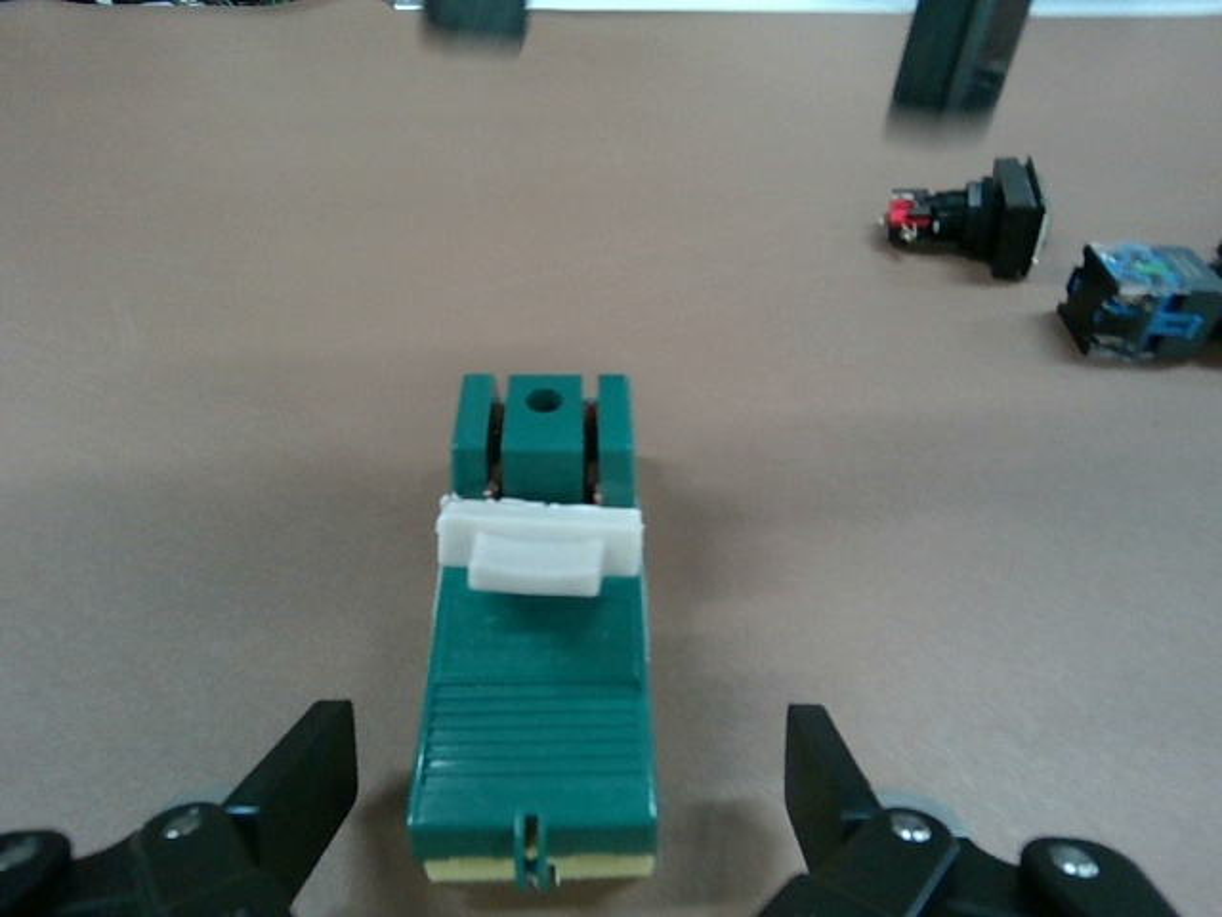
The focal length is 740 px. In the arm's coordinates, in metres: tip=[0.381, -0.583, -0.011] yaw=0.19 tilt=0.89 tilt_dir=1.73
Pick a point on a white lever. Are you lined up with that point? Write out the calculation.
White lever: at (543, 547)
Spot straight below the gripper: (570, 746)
Offset right in the image ~ -0.005 m
Offset up in the image ~ 0.013 m
Image right, in the arm's axes = (cos(yaw), sin(yaw)) = (cos(0.19), sin(0.19)) = (0.982, 0.189)
Image up, in the arm's axes = (-sin(yaw), cos(yaw)) = (-0.189, 0.982)
Move = offset right * image right + offset up * image up = -0.005 * (0.982, 0.189) + 0.013 * (-0.189, 0.982) = (-0.007, 0.012) m
Goal = tip + move = (0.381, -0.583) + (-0.007, 0.012) = (0.374, -0.571) m
Distance to move = sqrt((-0.007)**2 + 0.012**2) = 0.014 m
Lined up (within 0.02 m)? 0.014 < 0.02, so yes
